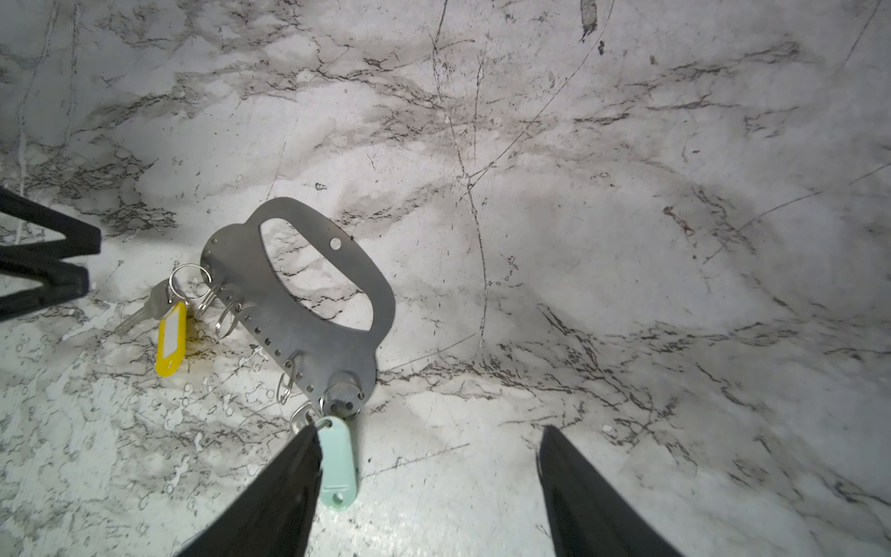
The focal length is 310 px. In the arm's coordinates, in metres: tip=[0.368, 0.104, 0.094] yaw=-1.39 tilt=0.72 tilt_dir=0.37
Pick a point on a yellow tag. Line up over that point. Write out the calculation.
Yellow tag: pixel (171, 337)
Going straight down, the gripper lands at: (453, 400)
Offset right in the image ~ -0.178 m
Offset up in the image ~ 0.034 m
Image right, in the arm's axes = (cos(yaw), sin(yaw)) = (cos(-1.39), sin(-1.39)) = (0.180, -0.984)
Image up, in the arm's axes = (-sin(yaw), cos(yaw)) = (0.984, 0.180)
Move = offset right * image right + offset up * image up = -0.178 * (0.180, -0.984) + 0.034 * (0.984, 0.180) = (0.001, 0.181) m
New position = tip + move = (0.368, 0.104) + (0.001, 0.181) = (0.369, 0.285) m
Distance to move = sqrt(0.001**2 + 0.181**2) = 0.181 m
Lined up before moving (within 0.02 m)? 0.181 >= 0.02, so no
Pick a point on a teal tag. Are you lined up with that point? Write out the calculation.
Teal tag: pixel (337, 463)
Going straight down, the gripper lands at: (453, 400)
Offset right in the image ~ -0.066 m
Offset up in the image ~ -0.032 m
Image right, in the arm's axes = (cos(yaw), sin(yaw)) = (cos(-1.39), sin(-1.39)) = (0.180, -0.984)
Image up, in the arm's axes = (-sin(yaw), cos(yaw)) = (0.984, 0.180)
Move = offset right * image right + offset up * image up = -0.066 * (0.180, -0.984) + (-0.032) * (0.984, 0.180) = (-0.043, 0.059) m
New position = tip + move = (0.368, 0.104) + (-0.043, 0.059) = (0.325, 0.163) m
Distance to move = sqrt((-0.043)**2 + 0.059**2) = 0.073 m
Lined up (within 0.02 m)? 0.073 >= 0.02, so no
